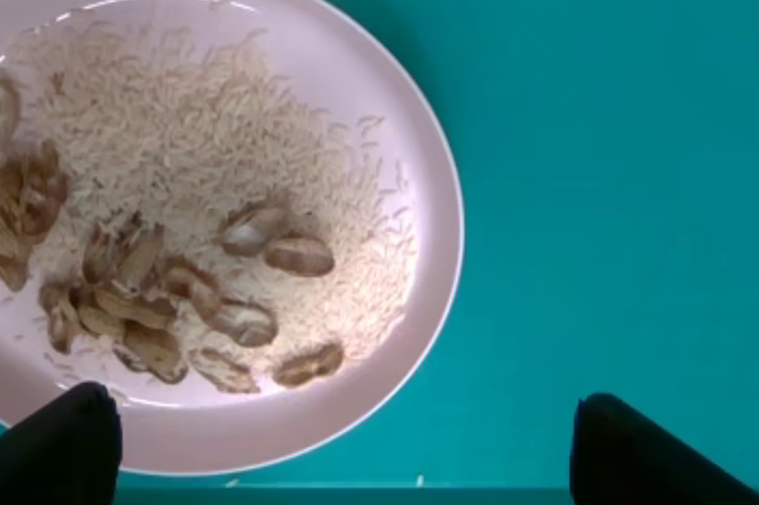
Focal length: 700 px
> What's the left-right and up-down distance between where the gripper is pointing and the teal tray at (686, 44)? Tell me briefly.
Approximately 114 mm to the right and 9 mm up.
> What's the left-right and up-down distance between where the gripper is pointing and the white plate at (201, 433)? Tell me briefly.
Approximately 55 mm to the left and 132 mm down.
> Estimate the distance between the camera and the white plate. Answer in a sentence.
That's 263 mm.
> After going 70 mm forward, am I still short of the teal tray? Write 1 for yes and 0 for no.
1
